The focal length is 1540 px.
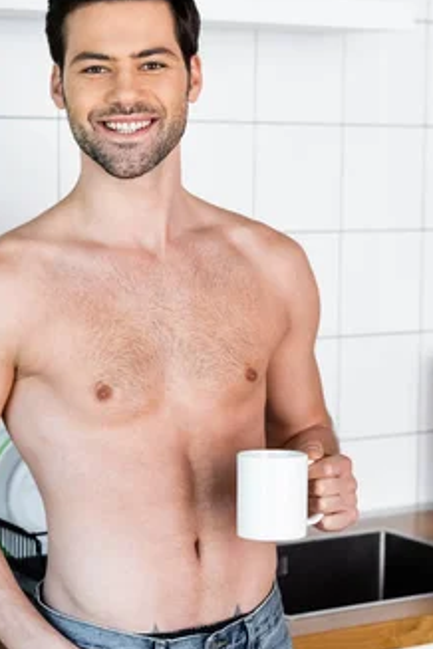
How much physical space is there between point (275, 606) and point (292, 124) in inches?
42.3

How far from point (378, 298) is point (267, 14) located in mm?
650

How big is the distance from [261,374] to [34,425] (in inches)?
11.9

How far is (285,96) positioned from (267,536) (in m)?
1.17

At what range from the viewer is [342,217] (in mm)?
2792

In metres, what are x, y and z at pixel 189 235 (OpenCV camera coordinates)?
(-0.03, -0.11, 1.93)

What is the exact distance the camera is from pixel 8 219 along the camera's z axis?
2.47 meters

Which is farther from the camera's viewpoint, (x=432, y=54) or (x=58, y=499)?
(x=432, y=54)

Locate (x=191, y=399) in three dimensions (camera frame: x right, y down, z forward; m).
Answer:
(-0.03, 0.09, 1.85)

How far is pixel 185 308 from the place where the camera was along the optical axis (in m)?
1.88

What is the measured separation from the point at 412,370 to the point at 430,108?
490 millimetres

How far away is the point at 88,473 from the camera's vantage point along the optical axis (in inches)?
70.4

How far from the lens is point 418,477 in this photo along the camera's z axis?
2929mm

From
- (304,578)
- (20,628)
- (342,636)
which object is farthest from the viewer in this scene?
(304,578)

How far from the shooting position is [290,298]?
1996 mm

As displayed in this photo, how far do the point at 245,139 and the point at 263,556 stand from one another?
0.98 metres

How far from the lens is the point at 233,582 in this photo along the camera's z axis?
6.07 feet

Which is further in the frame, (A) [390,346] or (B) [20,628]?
(A) [390,346]

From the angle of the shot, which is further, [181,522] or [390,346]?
[390,346]

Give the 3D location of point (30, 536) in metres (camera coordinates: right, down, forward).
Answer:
(-0.26, 0.30, 2.18)

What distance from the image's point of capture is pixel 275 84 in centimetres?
269

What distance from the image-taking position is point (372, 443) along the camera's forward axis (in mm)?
2861

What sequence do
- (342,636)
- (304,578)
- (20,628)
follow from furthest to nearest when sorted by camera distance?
(304,578) → (342,636) → (20,628)
